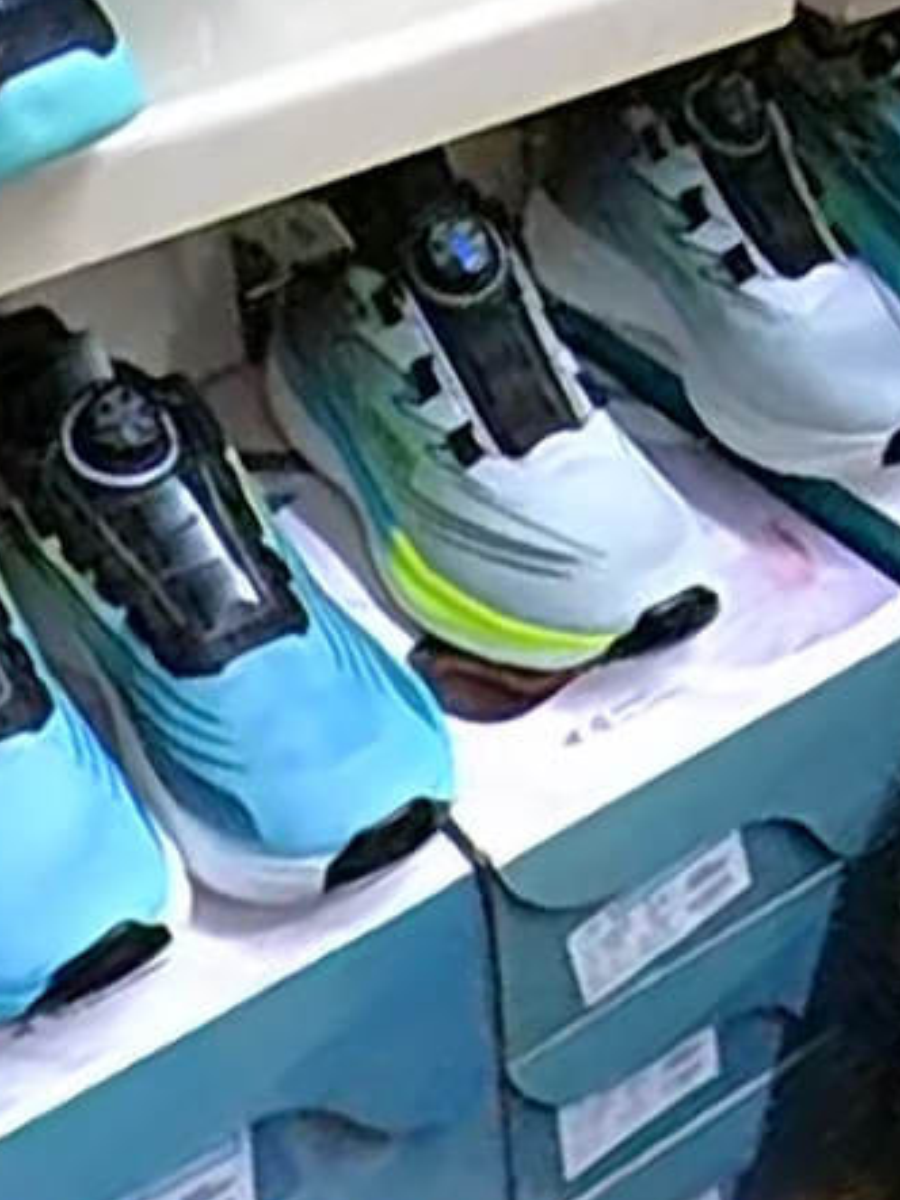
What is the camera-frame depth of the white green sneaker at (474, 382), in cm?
75.3
